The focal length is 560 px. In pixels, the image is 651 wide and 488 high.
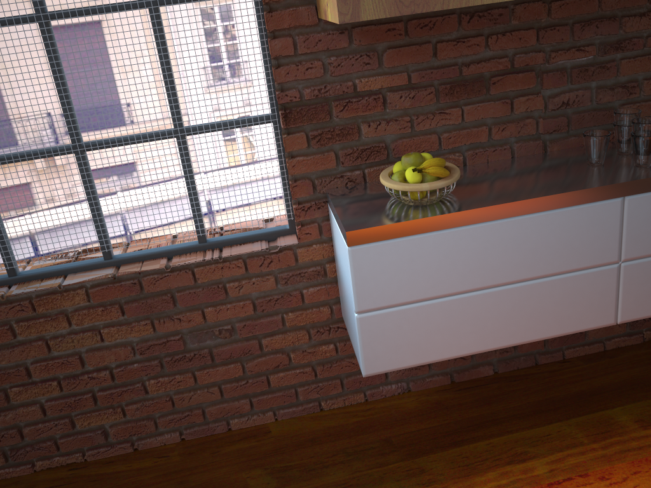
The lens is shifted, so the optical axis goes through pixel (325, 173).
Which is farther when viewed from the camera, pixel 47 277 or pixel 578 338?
pixel 578 338

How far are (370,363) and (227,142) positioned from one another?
4.05 metres

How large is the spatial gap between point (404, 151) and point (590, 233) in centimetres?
60

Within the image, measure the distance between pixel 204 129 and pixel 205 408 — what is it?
102cm

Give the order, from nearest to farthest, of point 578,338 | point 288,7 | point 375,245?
1. point 375,245
2. point 288,7
3. point 578,338

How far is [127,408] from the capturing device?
6.39ft

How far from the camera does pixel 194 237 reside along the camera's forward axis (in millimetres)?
2001

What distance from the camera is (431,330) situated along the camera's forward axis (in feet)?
5.37

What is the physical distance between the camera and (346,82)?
1717mm

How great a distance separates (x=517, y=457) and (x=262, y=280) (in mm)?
995

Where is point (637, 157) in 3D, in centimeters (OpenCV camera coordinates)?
(92, -5, 165)

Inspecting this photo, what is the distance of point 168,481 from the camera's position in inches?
73.2

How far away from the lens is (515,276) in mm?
1623

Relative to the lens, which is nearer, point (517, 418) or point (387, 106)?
point (387, 106)

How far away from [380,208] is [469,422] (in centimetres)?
90

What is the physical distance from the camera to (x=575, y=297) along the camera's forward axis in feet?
5.51

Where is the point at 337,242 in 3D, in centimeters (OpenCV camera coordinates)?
(4, 21, 174)

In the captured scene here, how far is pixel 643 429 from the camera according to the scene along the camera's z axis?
183 centimetres

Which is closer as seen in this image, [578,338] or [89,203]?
[89,203]

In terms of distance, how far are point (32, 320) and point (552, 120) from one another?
5.97 ft

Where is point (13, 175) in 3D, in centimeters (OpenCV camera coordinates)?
(-274, 1, 490)

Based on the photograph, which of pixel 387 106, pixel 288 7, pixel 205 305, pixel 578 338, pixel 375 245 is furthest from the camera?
pixel 578 338

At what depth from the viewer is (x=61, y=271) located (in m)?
1.84
